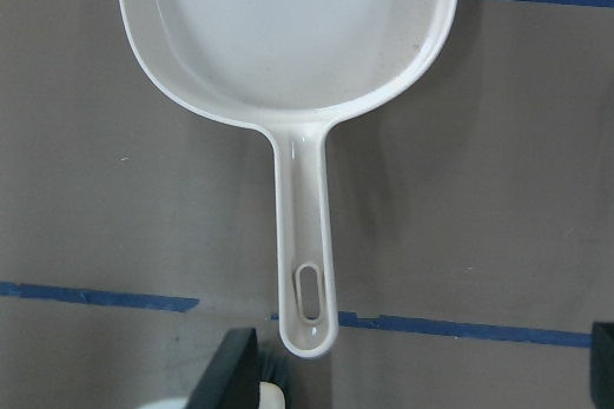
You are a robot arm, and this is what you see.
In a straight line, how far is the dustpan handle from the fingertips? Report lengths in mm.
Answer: 168 mm
